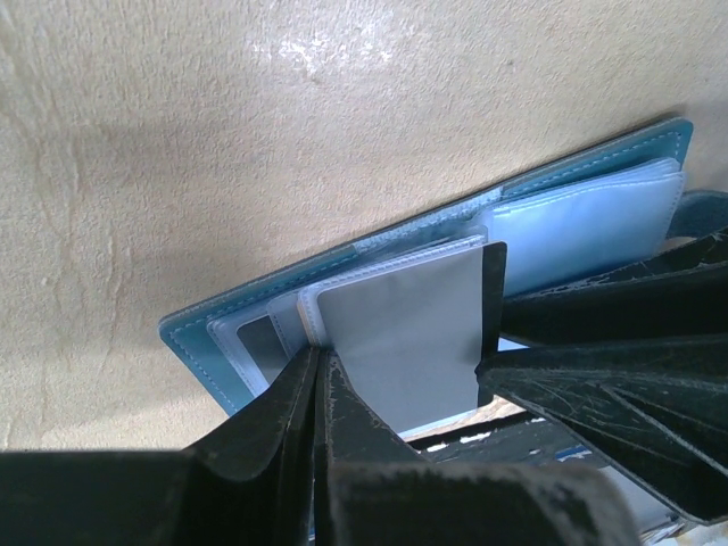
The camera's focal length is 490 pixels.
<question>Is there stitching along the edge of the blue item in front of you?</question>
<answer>Yes, there is.</answer>
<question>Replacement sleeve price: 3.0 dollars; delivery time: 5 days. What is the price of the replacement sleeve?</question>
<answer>3.0 dollars</answer>
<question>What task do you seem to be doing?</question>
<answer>I seem to be handling a card or sleeve in an open wallet-like holder.</answer>
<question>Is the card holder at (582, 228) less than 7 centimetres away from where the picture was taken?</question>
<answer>nope</answer>
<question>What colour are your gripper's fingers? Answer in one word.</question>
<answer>Black</answer>
